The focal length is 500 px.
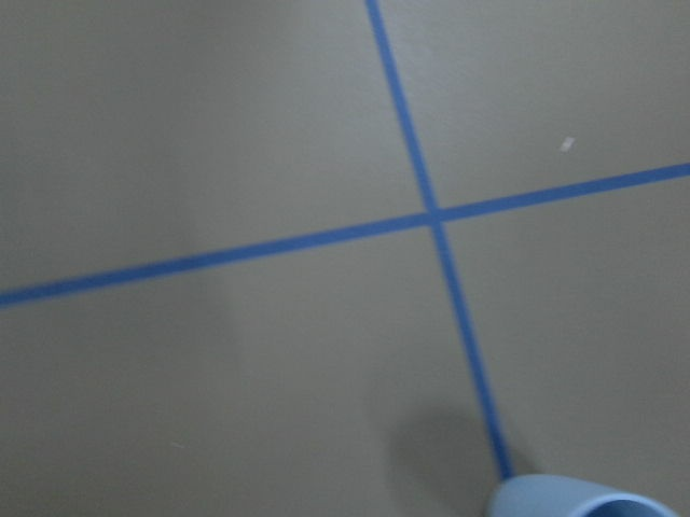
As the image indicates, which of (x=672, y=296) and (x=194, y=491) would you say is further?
(x=672, y=296)

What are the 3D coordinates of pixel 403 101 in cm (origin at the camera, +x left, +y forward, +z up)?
(-4.6, 39.4, 12.6)

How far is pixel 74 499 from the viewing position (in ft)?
1.101

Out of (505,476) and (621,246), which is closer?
(505,476)

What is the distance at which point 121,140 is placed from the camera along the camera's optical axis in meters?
0.378

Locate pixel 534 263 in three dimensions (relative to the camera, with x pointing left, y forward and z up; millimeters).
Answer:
(-142, 378, -1)

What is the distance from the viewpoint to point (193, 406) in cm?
35.0

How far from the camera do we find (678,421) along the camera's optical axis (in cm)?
36.4

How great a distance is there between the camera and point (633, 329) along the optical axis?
1.227ft

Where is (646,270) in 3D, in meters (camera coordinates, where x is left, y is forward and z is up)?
(-0.229, 0.382, -0.007)

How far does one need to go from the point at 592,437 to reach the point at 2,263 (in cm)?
44.3

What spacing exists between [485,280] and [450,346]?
5.6 cm

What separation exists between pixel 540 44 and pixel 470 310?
0.227 metres

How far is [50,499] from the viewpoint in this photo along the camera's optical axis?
0.335 m

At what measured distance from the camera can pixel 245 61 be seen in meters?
0.393

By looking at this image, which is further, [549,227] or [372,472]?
[549,227]

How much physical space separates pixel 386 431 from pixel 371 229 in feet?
0.476

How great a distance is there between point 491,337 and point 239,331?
0.599 feet

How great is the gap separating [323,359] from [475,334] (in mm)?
112

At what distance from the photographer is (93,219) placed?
14.54 inches

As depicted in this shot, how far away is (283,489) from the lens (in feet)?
1.126
